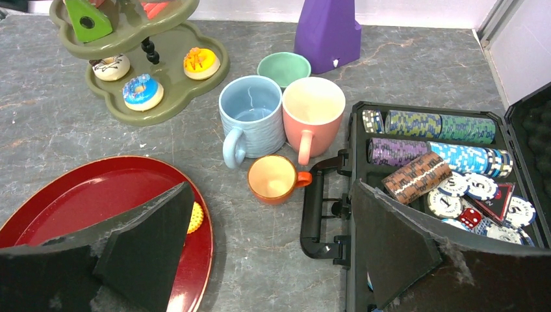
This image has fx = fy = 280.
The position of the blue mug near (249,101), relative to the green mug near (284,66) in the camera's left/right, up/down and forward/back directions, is 2in to the left, 3in down and 2in back.
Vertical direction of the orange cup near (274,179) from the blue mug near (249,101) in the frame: down
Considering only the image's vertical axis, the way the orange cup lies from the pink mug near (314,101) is down.
